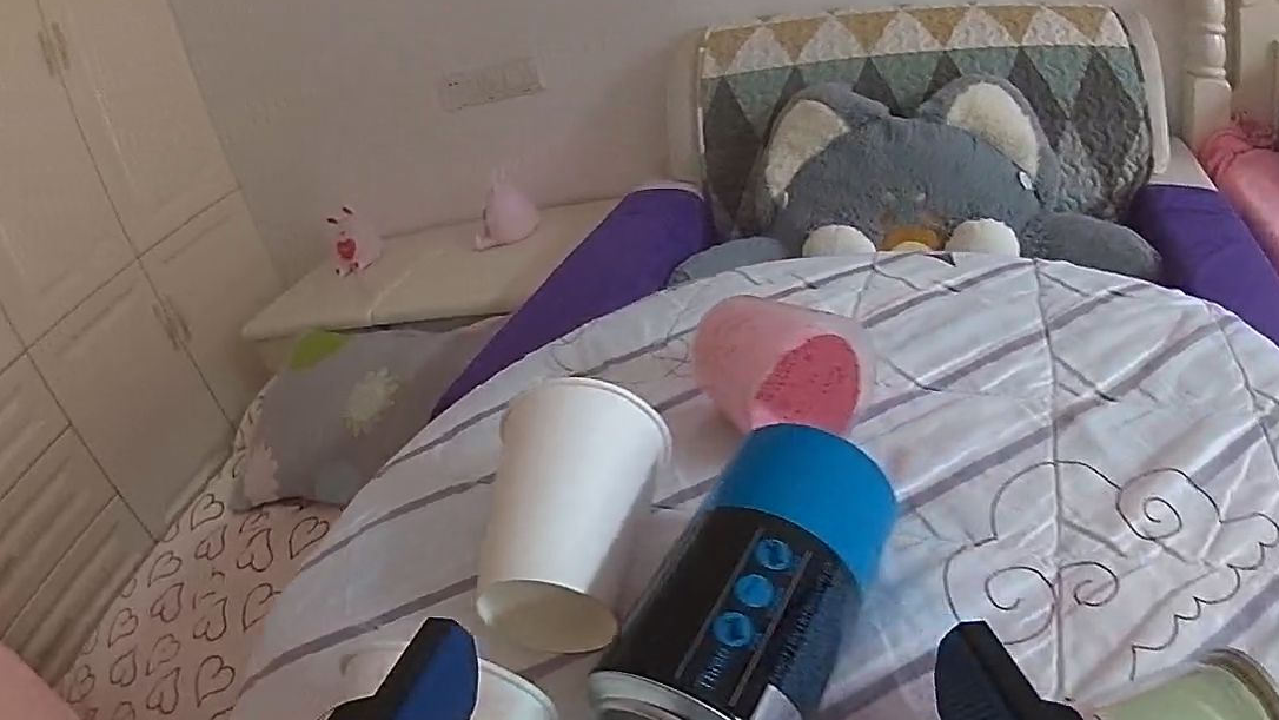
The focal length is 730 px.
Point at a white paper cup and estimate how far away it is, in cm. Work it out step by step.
Location: (582, 447)
Endpoints: (523, 646), (602, 382)
Size in the image = √((602 - 523)² + (646 - 382)²) = 276 px
Real size ≈ 10.4 cm
Depth = focal length · real size / size in the image = 730 · 10.4 / 276 = 27.5 cm
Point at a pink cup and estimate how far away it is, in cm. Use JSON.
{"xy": [771, 362], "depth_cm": 29.0}
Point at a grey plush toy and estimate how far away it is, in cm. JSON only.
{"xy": [849, 176], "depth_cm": 84.9}
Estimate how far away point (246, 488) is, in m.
1.142
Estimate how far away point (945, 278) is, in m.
0.410
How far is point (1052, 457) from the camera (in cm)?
28.2
